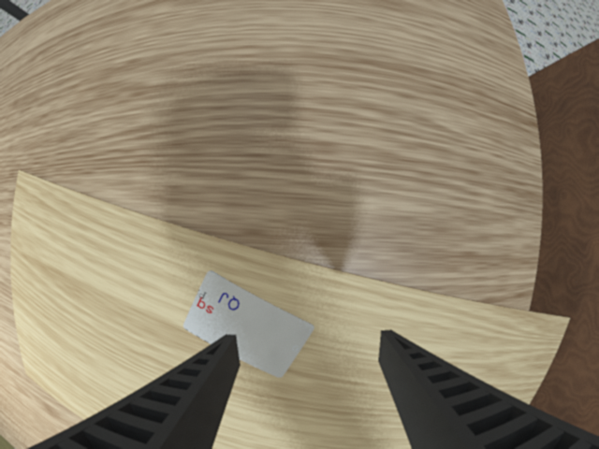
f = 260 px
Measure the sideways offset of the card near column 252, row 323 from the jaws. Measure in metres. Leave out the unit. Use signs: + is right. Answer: -0.039
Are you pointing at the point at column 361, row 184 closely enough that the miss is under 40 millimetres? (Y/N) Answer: N
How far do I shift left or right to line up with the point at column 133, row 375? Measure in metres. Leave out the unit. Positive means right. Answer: -0.158
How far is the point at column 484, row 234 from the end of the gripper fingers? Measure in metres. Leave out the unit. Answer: 0.172
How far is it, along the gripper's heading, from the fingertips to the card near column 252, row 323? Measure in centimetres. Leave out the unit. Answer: 6.9
